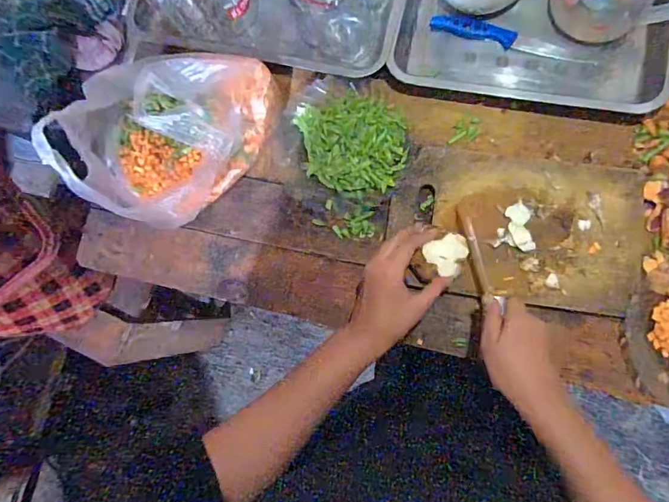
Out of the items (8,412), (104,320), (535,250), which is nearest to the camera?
(535,250)

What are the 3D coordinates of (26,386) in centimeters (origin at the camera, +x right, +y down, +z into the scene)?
(-80.8, 35.7, 127.3)

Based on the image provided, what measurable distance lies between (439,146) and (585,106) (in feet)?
0.636

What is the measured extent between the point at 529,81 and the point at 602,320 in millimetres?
320

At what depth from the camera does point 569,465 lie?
0.394 metres

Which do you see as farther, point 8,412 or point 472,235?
point 8,412

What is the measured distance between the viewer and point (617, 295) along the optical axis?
50.9 centimetres

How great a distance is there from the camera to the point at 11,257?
29.50 inches

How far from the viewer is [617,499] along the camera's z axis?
0.380m

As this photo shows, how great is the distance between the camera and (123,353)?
1.030m

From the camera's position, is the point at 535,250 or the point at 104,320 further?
the point at 104,320

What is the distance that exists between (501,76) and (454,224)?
218mm

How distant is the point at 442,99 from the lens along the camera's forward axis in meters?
0.597

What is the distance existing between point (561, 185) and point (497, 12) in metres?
0.248

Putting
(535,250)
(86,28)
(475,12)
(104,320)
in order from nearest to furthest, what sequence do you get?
1. (535,250)
2. (475,12)
3. (86,28)
4. (104,320)

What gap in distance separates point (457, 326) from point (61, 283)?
0.705 metres

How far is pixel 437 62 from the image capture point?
1.972ft

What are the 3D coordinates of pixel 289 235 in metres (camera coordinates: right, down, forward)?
(-0.058, -0.021, 0.619)

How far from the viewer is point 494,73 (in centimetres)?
59.0

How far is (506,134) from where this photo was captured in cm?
57.6

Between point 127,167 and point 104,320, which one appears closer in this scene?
point 127,167

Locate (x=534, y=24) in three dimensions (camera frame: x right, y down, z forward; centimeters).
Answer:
(27.0, -30.3, 57.9)

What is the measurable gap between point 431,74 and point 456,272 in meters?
0.275
